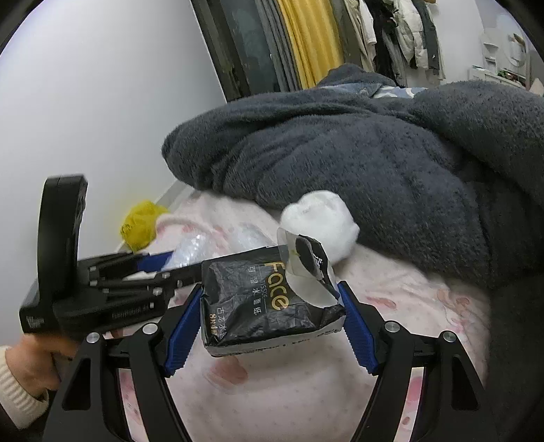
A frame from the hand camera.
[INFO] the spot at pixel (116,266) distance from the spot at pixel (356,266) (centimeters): 23
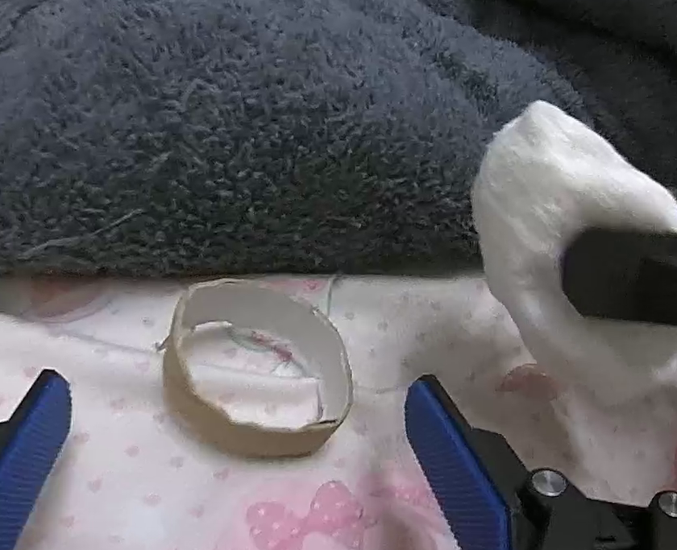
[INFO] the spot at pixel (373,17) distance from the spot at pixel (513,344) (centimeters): 13
